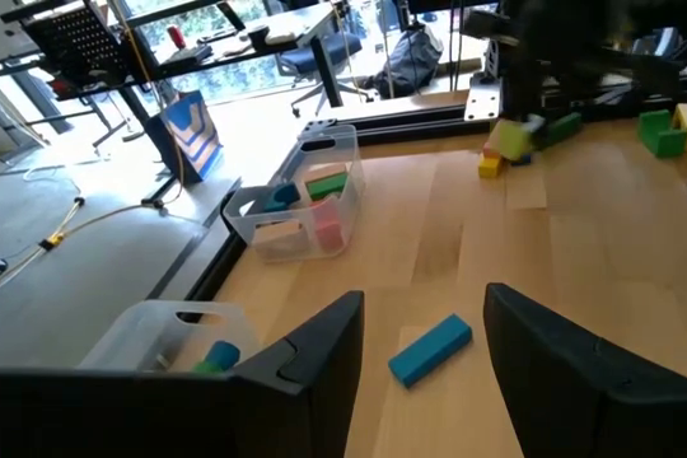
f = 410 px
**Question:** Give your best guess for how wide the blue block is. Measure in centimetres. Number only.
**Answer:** 2.7

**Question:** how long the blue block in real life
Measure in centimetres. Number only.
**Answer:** 7.8

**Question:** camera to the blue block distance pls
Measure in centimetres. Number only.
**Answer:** 35.2

